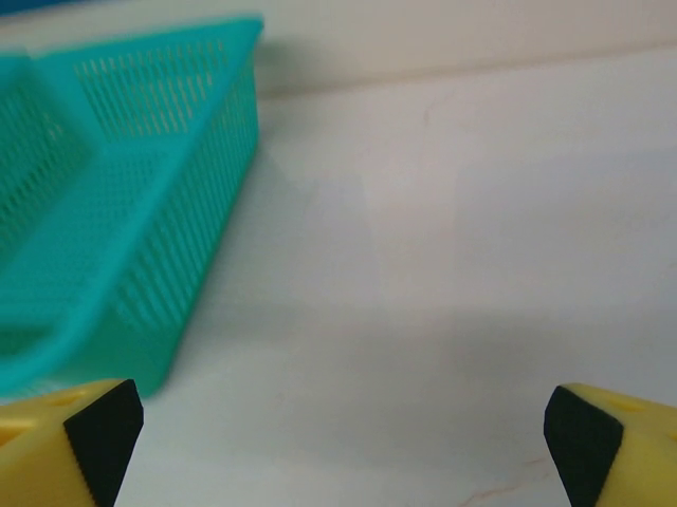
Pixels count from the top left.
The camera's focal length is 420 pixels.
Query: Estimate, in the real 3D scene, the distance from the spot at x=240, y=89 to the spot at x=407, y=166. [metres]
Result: 0.15 m
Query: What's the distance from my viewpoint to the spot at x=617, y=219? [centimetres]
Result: 27 cm
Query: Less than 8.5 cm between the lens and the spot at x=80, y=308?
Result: no
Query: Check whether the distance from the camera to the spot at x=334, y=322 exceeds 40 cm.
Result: no
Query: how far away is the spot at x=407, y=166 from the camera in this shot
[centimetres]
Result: 35 cm
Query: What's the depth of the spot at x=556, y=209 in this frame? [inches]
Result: 11 in
